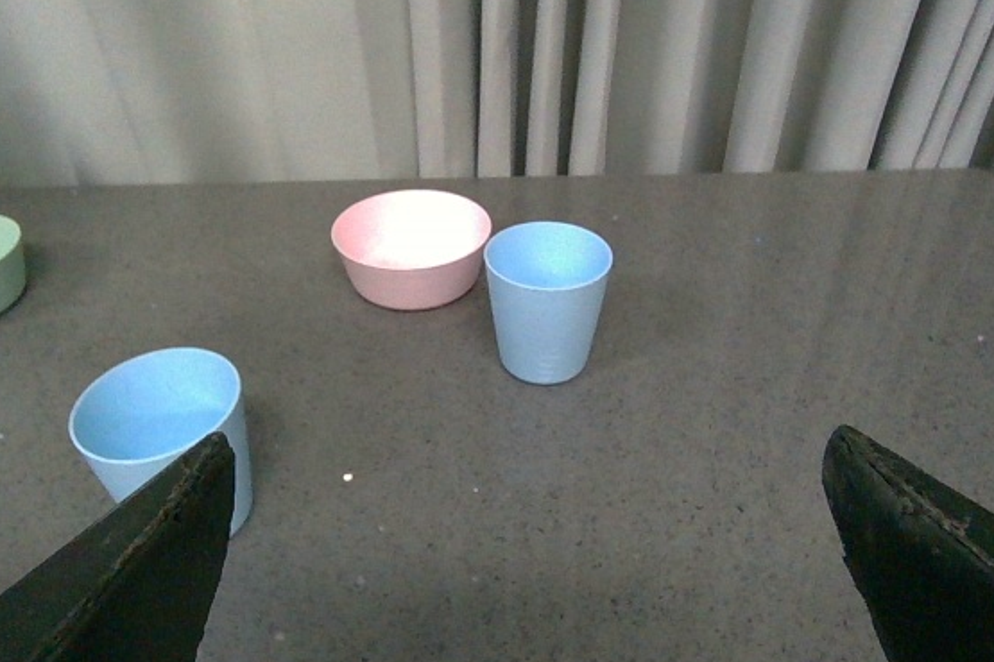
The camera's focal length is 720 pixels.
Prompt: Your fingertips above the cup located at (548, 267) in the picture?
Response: No.

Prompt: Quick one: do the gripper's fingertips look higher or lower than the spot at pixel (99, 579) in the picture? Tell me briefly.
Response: The gripper's fingertips are higher in the picture.

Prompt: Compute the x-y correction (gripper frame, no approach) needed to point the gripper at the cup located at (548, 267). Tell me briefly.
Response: It's 4.3 cm to the right and 15.1 cm down.

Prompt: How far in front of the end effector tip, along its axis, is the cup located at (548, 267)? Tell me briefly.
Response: Approx. 33.5 cm.

